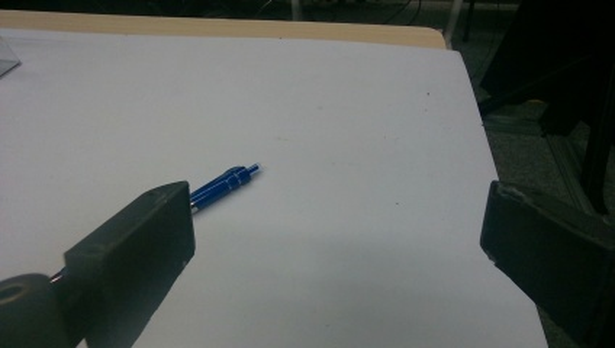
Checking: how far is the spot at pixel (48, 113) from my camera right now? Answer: Roughly 0.294 meters from the viewpoint.
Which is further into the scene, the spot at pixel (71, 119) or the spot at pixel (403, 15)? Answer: The spot at pixel (403, 15) is more distant.
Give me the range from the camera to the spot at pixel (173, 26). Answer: That's 0.447 meters.
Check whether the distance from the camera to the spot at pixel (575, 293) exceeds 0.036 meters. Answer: Yes.
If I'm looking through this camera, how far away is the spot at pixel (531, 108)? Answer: That's 1.127 meters.
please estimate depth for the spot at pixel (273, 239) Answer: Depth: 0.200 meters.
